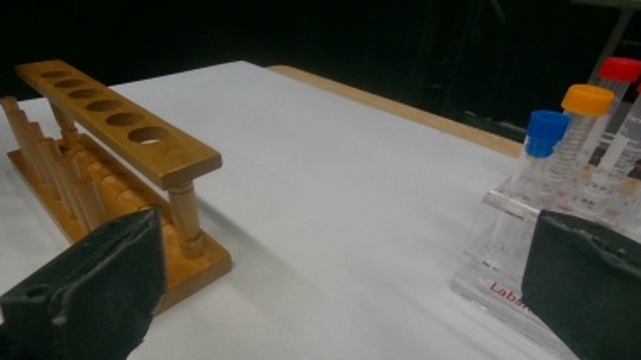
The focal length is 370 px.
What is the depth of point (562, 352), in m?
0.195
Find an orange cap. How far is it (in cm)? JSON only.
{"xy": [589, 98], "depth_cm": 19.3}
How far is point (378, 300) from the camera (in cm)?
22.6
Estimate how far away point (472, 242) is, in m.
0.213
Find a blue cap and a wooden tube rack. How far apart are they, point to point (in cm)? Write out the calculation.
Blue cap: pixel (548, 122), depth ≈ 16.9 cm
Wooden tube rack: pixel (90, 190), depth ≈ 20.4 cm
Gap across the image ≈ 23.5 cm
Depth gap = 20.4 − 16.9 = 3.5 cm
Total distance = √(gap across the image² + depth gap²) = √(23.5² + 3.5²) = 23.8 cm
